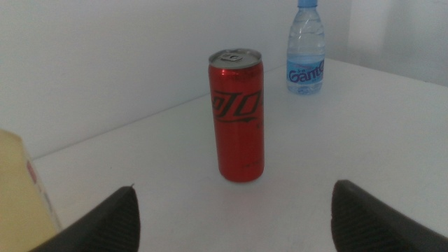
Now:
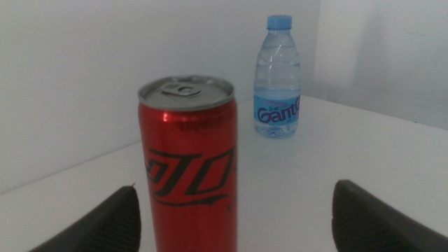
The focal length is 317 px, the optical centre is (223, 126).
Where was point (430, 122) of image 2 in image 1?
out of view
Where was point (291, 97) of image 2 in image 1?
[316, 61]
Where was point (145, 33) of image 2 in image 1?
[203, 13]
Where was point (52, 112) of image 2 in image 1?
[140, 74]
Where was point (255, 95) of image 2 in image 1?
[288, 60]
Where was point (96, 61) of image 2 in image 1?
[169, 37]
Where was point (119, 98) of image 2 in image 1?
[184, 64]
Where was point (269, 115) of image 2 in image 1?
[298, 76]
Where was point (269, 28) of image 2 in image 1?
[299, 6]
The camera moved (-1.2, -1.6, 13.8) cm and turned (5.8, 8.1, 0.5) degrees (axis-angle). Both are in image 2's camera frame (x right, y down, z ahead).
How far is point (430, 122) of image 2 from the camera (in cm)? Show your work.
Same point in image 1: out of view, so can't triangulate
Depth ≈ 60.7 cm
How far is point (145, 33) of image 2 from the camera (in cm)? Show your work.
Same point in image 1: (203, 13)
Lens distortion: small
With the camera's turn undone = (203, 13) rotated by (-5.8, -8.1, -0.5) degrees = (158, 47)
Parallax in y = 47 - 33 = 14 px
Pixels from centre = 47 - 126 = -79 px
Depth = (focal length * move down - pixels from centre * move ahead) / parallax = (317 * (-1.6) - (-79) * 13.8) / 14 = (-507.2 - (-1090.2)) / 14 = 583 / 14 = 41.6 cm
